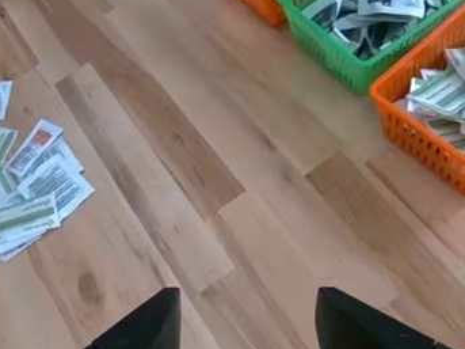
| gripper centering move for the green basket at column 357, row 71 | right: 10 cm and up: 5 cm |
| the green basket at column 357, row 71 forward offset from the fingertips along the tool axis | 26 cm |
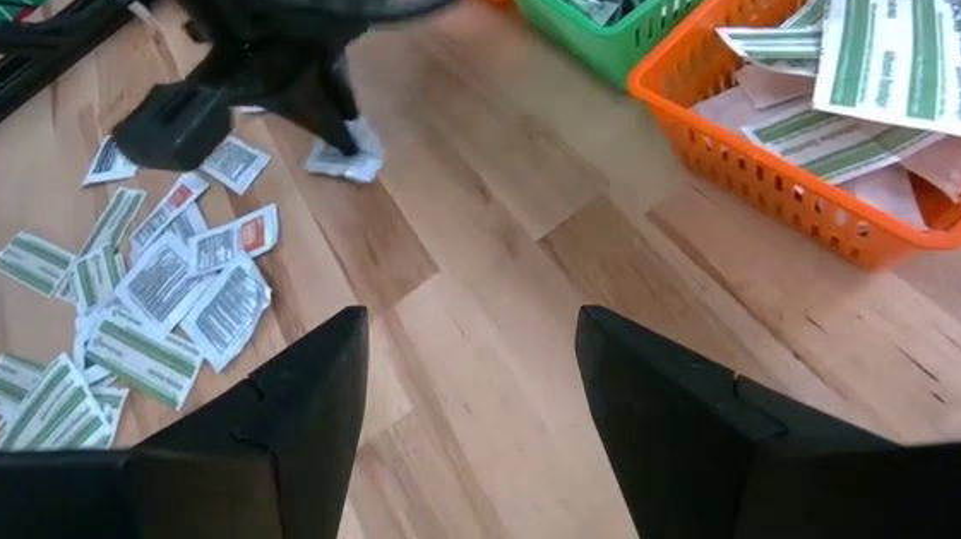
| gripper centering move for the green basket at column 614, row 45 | right: 7 cm and up: 5 cm |
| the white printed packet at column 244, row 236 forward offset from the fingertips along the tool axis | 22 cm |
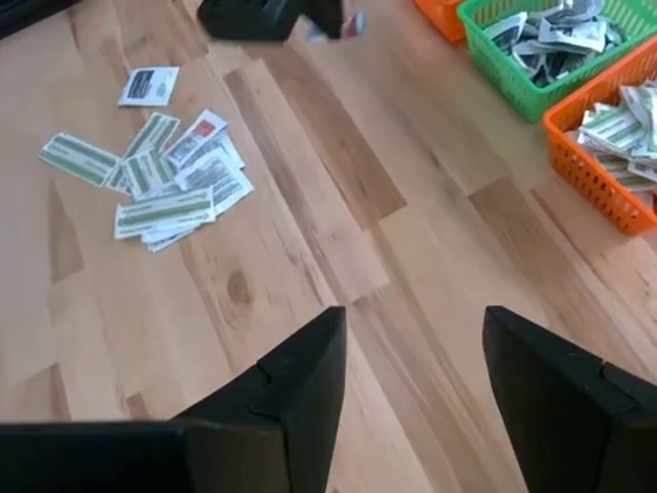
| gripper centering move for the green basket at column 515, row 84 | right: 10 cm and up: 5 cm |
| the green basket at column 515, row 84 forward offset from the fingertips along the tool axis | 28 cm |
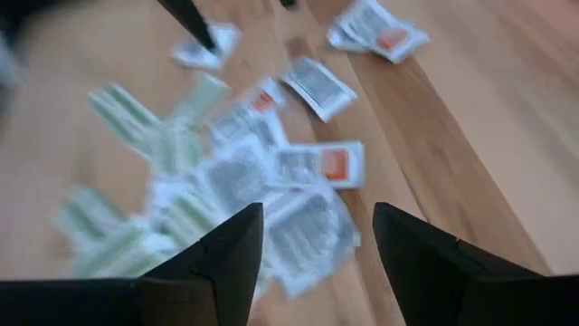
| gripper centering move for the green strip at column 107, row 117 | left: 18 cm and up: 0 cm |
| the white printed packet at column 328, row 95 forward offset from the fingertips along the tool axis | 12 cm |
